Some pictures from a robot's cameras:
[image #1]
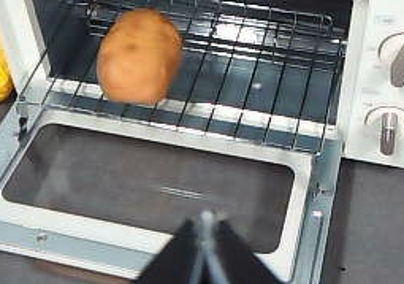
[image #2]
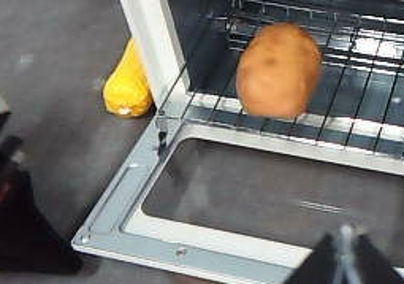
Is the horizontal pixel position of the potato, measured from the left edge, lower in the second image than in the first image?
no

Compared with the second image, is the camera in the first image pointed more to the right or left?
right

